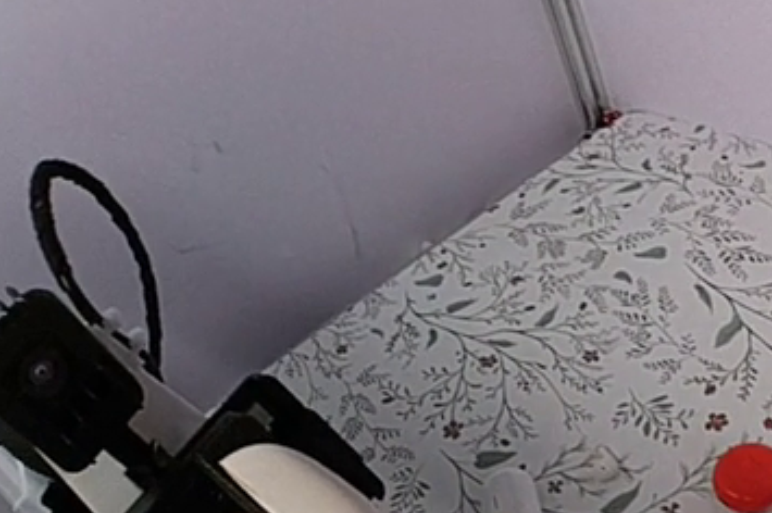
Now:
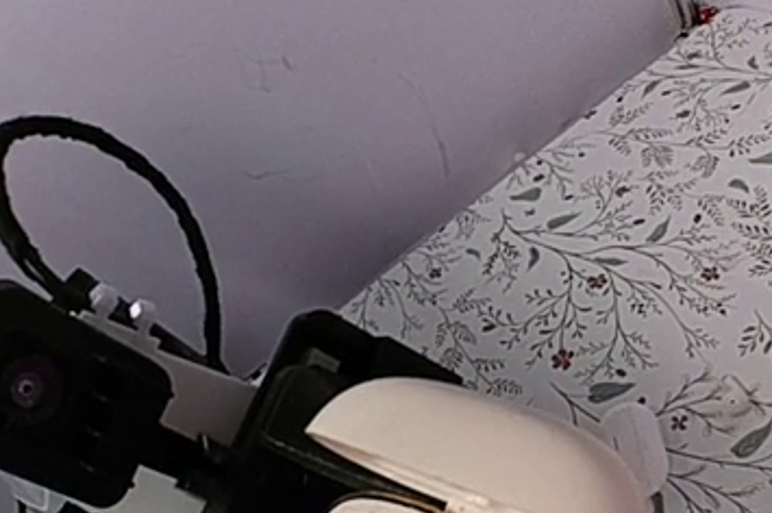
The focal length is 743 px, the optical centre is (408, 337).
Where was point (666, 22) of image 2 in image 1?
[572, 124]
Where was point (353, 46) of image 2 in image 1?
[279, 135]
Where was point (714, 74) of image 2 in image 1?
[610, 175]
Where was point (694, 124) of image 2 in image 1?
[588, 221]
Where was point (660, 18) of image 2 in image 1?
[566, 120]
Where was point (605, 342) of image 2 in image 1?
[492, 415]
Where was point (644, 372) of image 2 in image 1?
[526, 442]
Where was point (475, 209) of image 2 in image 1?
[381, 292]
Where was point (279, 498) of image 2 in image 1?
[201, 497]
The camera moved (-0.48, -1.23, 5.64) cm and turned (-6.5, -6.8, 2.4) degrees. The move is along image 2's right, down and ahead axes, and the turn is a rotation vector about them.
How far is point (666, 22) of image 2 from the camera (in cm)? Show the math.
Same point in image 1: (572, 124)
Lens distortion: too large to triangulate
Depth by eye ≈ 79.7 cm
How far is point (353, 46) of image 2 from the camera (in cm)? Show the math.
Same point in image 1: (279, 135)
Lens distortion: too large to triangulate
Depth by eye ≈ 66.6 cm
